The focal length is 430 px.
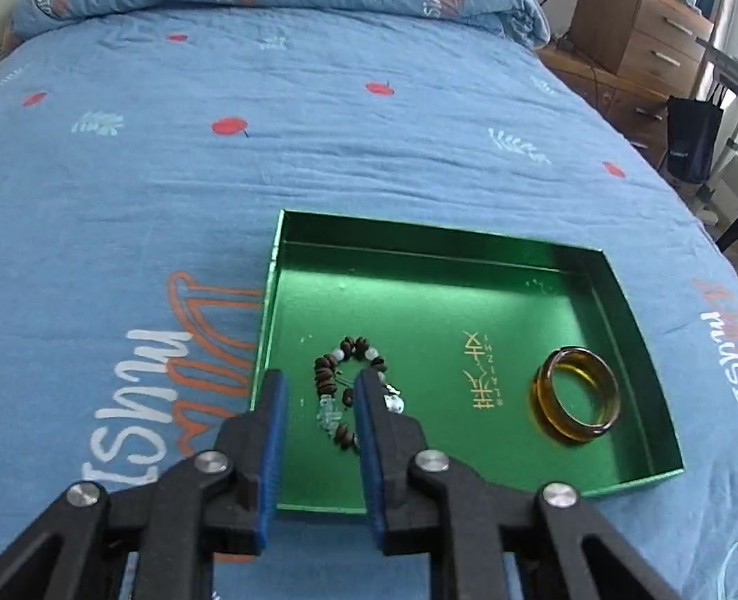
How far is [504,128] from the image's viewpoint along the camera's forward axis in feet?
1.881

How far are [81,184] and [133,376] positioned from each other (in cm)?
24.4

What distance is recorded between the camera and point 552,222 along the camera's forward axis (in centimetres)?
43.6

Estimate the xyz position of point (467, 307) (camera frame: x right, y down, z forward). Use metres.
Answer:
(0.078, 0.007, 0.330)

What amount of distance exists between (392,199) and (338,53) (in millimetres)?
433

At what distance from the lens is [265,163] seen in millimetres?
410

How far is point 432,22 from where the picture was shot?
0.956m

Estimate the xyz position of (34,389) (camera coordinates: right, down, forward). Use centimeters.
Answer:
(-22.4, 6.7, 21.8)

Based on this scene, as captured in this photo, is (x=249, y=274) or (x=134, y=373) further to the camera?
(x=249, y=274)

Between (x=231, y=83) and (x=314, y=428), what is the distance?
1.668 ft

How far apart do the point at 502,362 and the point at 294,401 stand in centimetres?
15.3

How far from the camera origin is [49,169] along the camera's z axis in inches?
14.10

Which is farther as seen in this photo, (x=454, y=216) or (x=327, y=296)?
(x=454, y=216)

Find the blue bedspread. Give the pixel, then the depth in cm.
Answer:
[51,218], 31.5 cm

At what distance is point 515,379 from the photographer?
29.5 centimetres

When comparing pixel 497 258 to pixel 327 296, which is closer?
pixel 327 296

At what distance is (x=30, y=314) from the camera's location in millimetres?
251

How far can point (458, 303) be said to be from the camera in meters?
0.331
